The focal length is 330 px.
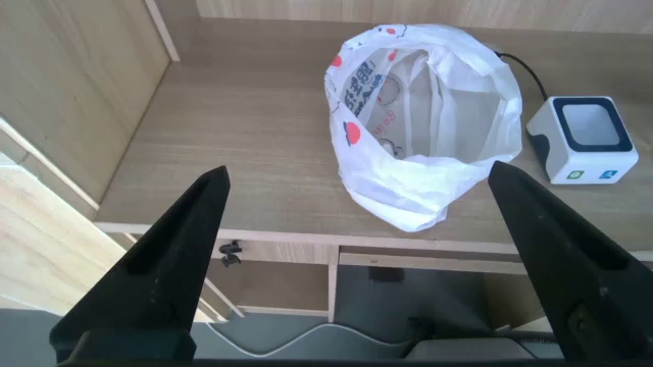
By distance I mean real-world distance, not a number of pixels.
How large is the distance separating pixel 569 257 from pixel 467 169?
303mm

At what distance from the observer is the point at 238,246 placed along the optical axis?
0.453 metres

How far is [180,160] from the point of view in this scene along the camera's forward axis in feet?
1.513

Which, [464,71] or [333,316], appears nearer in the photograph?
[464,71]

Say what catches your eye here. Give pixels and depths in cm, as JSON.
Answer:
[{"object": "white barcode scanner", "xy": [585, 138], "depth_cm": 43.4}, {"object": "white plastic shopping bag", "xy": [423, 112], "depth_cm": 51.9}]

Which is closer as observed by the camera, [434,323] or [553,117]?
[553,117]

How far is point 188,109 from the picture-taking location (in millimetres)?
516

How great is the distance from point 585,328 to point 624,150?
1.568 feet

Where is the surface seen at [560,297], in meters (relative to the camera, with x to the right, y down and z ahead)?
(0.061, 0.029, 0.088)

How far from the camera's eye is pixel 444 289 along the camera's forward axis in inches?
41.94

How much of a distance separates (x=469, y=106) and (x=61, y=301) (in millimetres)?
1034

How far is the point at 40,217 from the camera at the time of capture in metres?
0.418

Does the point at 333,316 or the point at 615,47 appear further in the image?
the point at 333,316

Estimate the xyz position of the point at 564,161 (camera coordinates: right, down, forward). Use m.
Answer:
(0.306, -0.036, 0.430)

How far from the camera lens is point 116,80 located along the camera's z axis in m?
0.445

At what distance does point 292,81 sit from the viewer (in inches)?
22.00

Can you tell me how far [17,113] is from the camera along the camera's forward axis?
0.313m

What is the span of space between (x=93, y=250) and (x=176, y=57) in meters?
0.343
